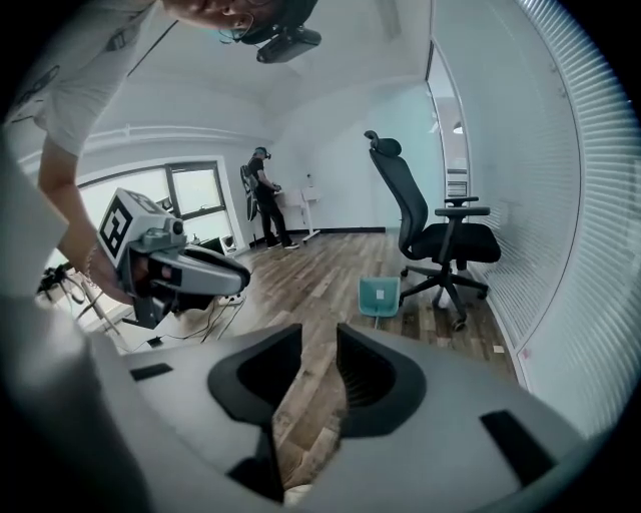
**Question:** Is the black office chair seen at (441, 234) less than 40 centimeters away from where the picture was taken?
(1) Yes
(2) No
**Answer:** 2

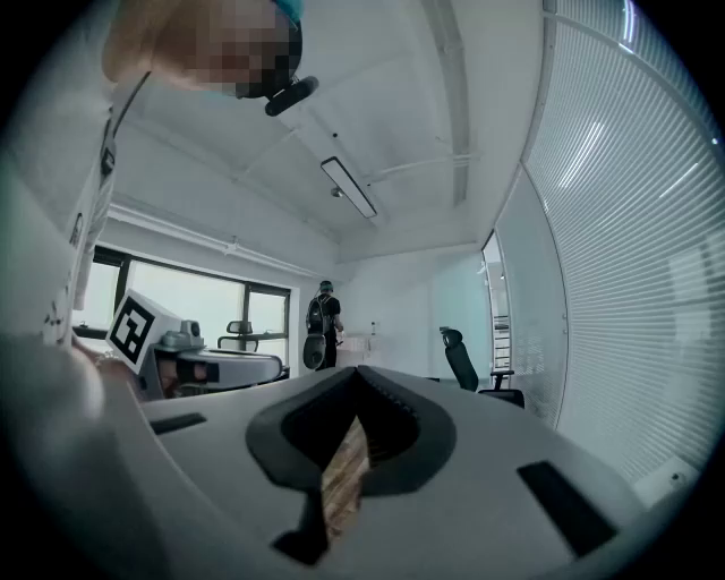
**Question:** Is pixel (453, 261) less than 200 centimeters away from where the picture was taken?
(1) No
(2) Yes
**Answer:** 1

